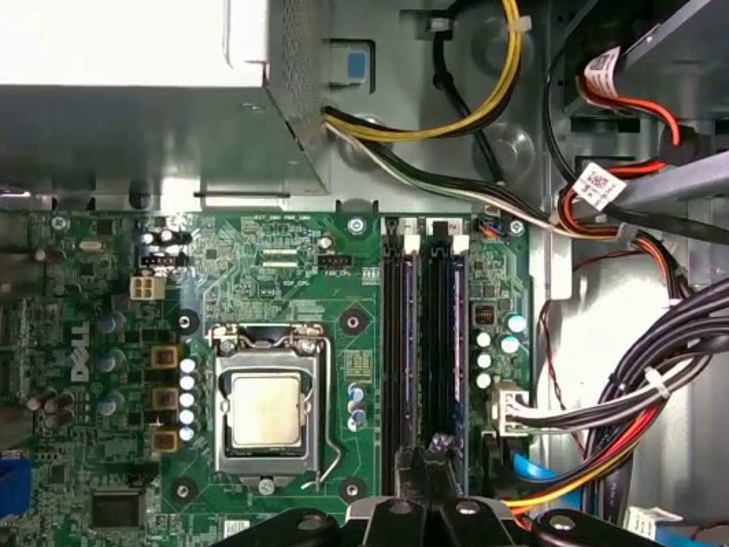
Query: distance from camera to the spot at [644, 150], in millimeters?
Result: It's 250mm away.
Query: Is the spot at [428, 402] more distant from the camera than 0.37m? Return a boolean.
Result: false
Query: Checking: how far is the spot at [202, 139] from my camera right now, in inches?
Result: 5.9in or so.
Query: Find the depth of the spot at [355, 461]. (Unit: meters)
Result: Estimated at 0.247m.
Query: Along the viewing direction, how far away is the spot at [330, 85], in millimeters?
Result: Close to 258mm.
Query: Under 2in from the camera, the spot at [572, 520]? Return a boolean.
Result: false
